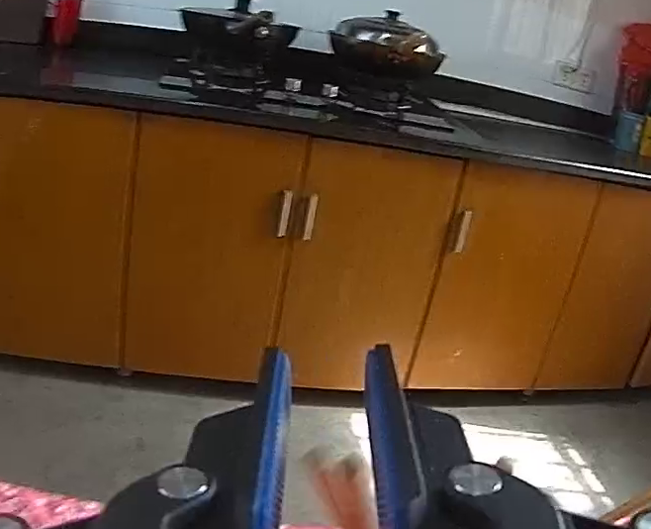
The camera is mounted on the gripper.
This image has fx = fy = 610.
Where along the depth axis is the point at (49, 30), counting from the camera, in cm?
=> 157.1 cm
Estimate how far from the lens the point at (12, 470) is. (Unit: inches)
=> 45.1 in
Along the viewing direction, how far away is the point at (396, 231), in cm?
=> 144.3 cm
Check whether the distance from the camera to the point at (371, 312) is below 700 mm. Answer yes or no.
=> no
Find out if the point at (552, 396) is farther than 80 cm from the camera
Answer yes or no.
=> yes
